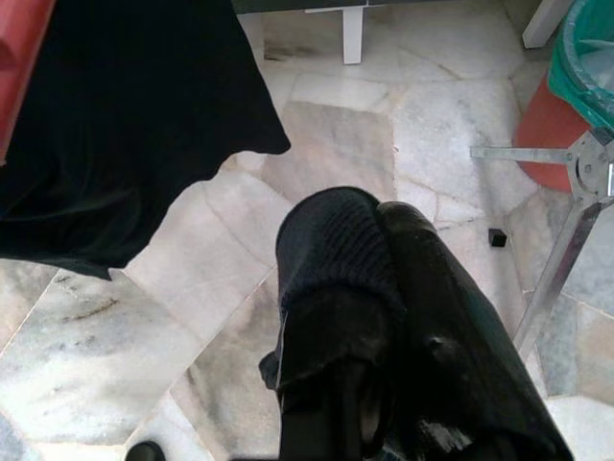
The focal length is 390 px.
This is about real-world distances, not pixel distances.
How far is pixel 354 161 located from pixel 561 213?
0.384 metres

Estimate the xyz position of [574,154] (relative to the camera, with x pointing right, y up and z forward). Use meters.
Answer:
(0.298, 0.079, 0.430)

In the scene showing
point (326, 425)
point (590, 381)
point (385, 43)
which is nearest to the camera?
point (326, 425)

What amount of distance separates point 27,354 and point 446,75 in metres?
0.967

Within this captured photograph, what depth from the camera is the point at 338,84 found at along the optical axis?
80.7 cm

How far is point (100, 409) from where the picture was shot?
658 millimetres

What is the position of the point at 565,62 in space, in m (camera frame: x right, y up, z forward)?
(0.335, 0.210, 0.499)

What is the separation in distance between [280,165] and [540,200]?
485 millimetres

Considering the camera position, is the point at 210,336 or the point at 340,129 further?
the point at 340,129

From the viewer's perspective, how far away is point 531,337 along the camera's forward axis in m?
0.548

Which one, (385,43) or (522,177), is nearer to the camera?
(522,177)

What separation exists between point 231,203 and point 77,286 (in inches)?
12.93

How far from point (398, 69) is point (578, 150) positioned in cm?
46.6

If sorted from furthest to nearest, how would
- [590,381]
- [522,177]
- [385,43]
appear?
1. [385,43]
2. [522,177]
3. [590,381]

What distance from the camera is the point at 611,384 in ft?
1.990

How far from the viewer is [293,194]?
74.1 centimetres

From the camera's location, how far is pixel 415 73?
0.802m

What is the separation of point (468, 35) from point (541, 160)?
0.469 meters

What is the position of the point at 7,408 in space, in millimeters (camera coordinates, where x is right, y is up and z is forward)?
(-521, -319, 670)

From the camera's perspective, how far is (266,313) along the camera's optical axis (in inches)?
26.83

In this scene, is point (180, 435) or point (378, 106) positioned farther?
point (378, 106)

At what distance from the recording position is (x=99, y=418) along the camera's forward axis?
654mm

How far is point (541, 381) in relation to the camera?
0.614 m
